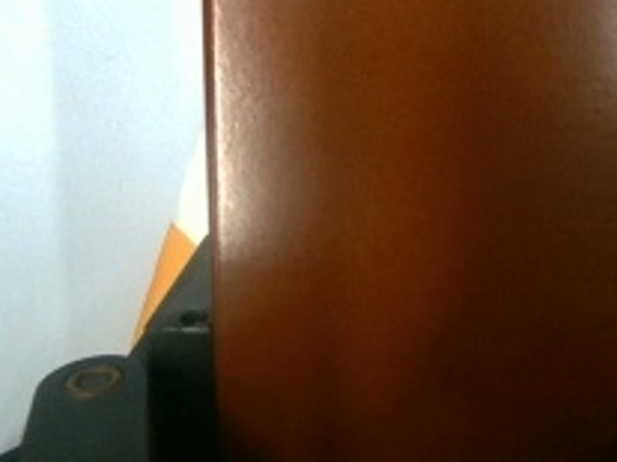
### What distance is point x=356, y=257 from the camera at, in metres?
0.070 m

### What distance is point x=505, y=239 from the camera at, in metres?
0.068 m

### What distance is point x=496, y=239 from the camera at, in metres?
0.068 m

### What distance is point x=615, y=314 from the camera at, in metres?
0.068 m

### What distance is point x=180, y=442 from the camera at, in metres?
0.081 m

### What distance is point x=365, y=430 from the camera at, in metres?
0.074 m

